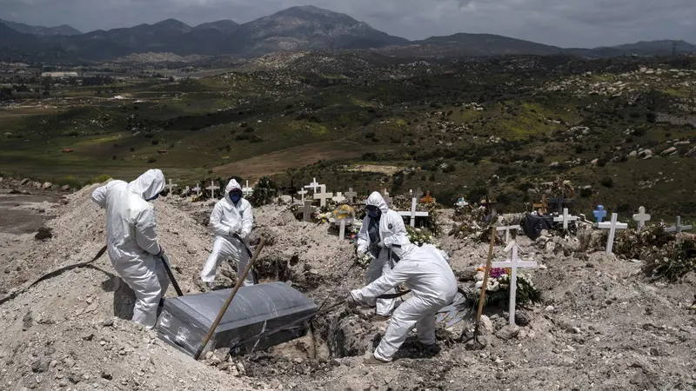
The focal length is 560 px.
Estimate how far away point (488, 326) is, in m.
8.22
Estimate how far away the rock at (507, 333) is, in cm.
805.5
